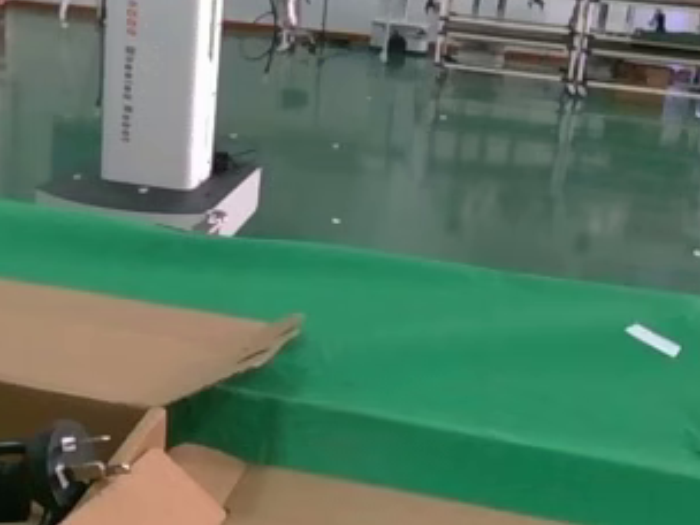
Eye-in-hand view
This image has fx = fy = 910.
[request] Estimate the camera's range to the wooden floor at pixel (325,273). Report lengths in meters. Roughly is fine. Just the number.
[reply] wooden floor not found
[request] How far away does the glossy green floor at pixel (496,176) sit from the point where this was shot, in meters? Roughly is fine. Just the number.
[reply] 4.0
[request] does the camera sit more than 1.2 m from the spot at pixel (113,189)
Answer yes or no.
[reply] yes
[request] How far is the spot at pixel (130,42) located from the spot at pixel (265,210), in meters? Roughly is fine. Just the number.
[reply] 1.0
